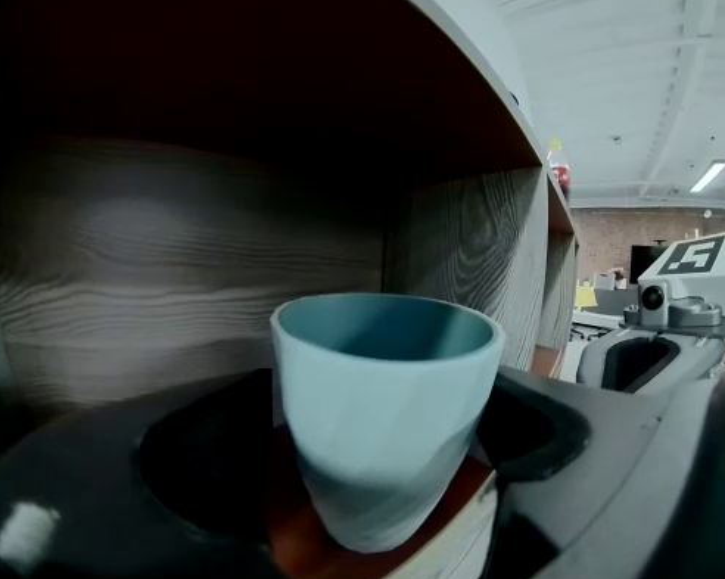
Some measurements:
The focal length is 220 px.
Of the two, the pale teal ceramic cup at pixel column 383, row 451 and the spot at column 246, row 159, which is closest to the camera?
pale teal ceramic cup at pixel column 383, row 451
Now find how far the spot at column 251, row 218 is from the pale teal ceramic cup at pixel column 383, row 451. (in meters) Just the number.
0.144
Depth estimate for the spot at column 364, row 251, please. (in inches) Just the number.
7.6
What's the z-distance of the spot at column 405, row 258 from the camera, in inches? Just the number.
7.2
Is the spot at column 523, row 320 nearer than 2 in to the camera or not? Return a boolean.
False
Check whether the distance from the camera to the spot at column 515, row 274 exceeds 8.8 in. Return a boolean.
False
